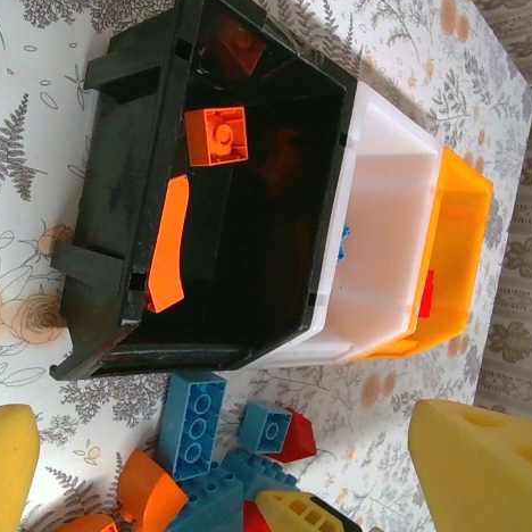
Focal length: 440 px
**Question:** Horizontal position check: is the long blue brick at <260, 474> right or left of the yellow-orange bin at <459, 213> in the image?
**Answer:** Left

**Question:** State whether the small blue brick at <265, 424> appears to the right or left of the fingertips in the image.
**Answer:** Right

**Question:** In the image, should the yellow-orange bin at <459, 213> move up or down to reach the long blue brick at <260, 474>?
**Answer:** Down

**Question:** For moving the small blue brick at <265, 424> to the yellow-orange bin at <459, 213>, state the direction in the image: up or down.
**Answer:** Up

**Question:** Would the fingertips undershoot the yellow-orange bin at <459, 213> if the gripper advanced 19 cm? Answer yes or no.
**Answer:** Yes

